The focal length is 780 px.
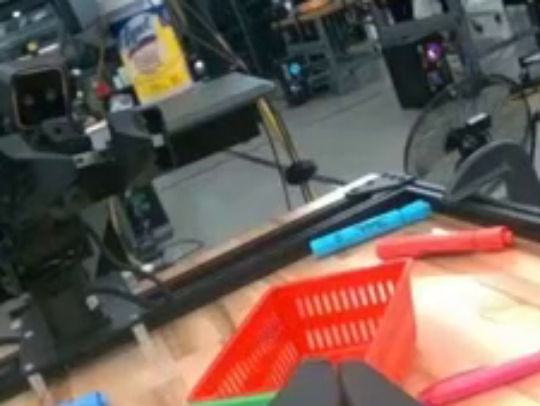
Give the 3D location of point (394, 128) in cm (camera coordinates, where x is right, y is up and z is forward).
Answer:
(82.1, 48.3, 519.3)

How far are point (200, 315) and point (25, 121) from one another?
10.02 inches

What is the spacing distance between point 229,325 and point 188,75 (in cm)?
87.9

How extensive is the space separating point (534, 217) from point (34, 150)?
401mm

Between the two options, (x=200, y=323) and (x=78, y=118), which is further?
(x=200, y=323)

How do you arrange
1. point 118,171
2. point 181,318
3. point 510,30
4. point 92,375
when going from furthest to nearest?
point 510,30
point 181,318
point 92,375
point 118,171

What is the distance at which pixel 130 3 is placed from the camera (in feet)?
4.688

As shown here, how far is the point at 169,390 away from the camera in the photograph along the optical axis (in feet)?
2.011

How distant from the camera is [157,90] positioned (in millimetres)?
1470

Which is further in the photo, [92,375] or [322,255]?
[322,255]

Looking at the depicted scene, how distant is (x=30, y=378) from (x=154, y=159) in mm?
271

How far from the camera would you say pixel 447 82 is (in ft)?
18.181

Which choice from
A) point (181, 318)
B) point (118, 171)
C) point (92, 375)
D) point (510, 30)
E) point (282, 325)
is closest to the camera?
point (282, 325)

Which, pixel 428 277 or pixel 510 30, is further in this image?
pixel 510 30

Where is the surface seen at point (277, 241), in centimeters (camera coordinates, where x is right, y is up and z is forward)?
(0.7, -4.3, 84.3)

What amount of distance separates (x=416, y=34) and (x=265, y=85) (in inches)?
185.99

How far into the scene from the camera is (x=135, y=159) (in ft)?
1.910

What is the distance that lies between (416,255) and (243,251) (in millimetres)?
220

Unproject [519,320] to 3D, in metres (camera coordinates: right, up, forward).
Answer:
(0.165, -0.078, 0.512)

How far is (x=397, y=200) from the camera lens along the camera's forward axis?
821mm

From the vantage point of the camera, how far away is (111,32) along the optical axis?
1.429 meters

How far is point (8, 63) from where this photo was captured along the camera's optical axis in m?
0.613

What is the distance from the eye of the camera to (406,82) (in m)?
5.736
